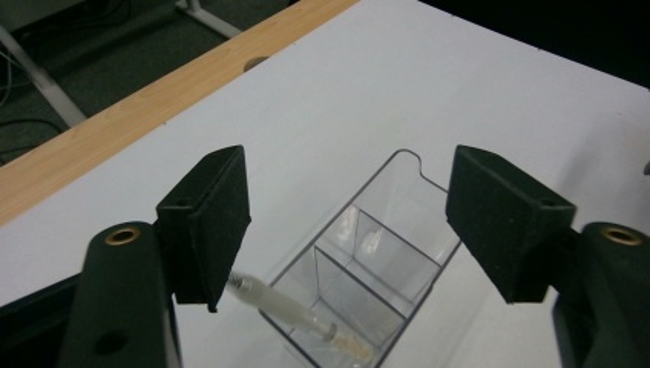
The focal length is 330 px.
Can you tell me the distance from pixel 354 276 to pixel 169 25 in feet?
6.15

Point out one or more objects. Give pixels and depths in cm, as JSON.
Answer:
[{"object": "pale translucent pen", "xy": [296, 313], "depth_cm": 16.3}, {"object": "organizer", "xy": [367, 292], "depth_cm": 26.2}]

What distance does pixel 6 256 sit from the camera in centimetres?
28.3

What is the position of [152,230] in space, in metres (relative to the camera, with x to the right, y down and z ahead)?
(-0.038, 0.010, 0.073)

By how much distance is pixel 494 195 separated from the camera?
0.09 metres

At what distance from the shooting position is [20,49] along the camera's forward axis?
4.136ft

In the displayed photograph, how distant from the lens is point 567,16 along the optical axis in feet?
1.74

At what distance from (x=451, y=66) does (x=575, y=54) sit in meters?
0.31

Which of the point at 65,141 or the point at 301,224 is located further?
the point at 65,141

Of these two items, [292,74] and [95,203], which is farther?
[292,74]

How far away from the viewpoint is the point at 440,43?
44.2 centimetres

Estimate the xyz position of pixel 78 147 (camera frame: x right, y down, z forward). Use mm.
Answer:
(-279, -41, 374)

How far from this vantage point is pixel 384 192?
0.715 ft

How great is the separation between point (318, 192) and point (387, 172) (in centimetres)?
12.1

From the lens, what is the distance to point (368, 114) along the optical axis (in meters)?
0.37

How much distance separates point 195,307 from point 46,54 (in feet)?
6.37

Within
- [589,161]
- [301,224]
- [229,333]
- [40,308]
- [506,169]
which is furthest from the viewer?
[589,161]

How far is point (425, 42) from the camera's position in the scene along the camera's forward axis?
1.459 ft
